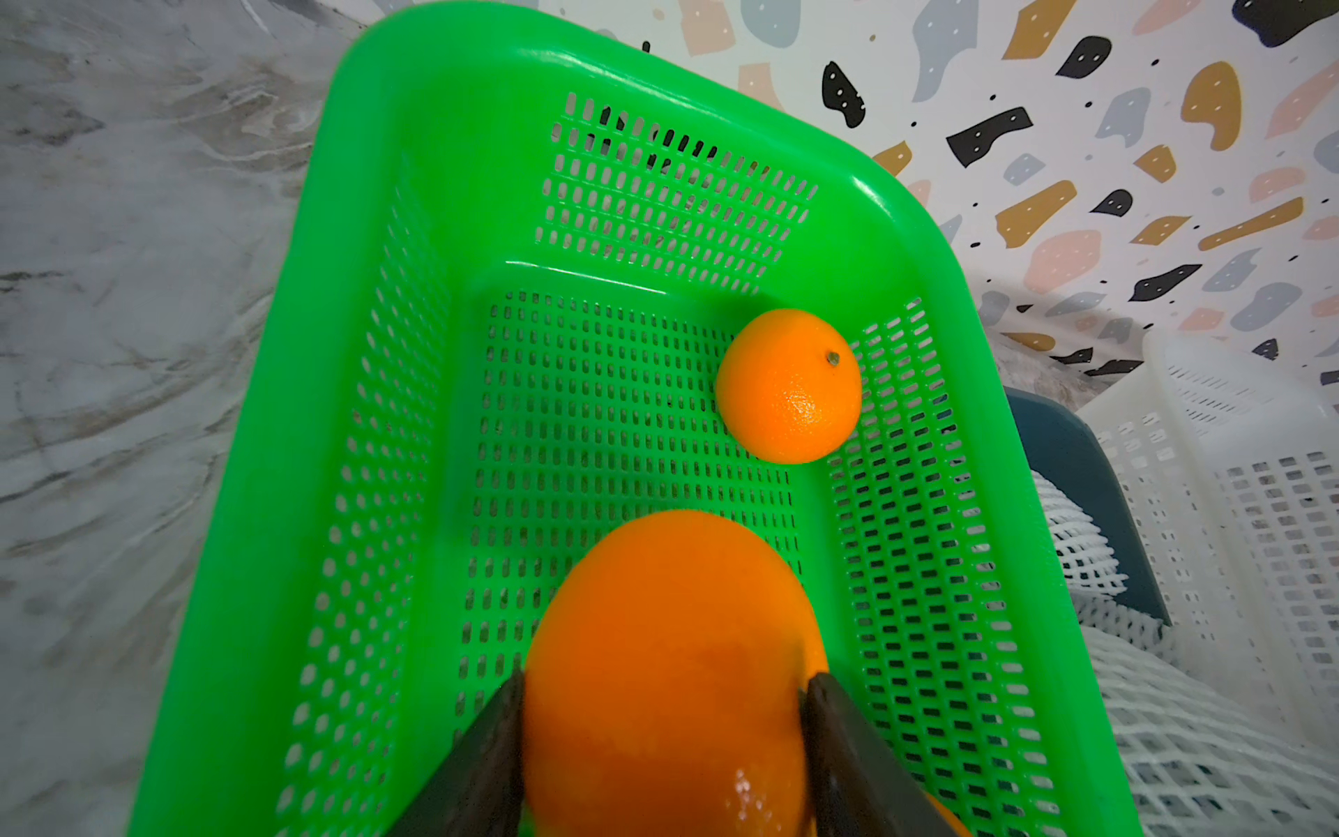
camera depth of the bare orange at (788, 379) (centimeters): 21.7
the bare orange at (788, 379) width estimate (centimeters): 6.8
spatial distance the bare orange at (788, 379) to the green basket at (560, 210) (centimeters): 12.9
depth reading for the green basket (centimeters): 22.0
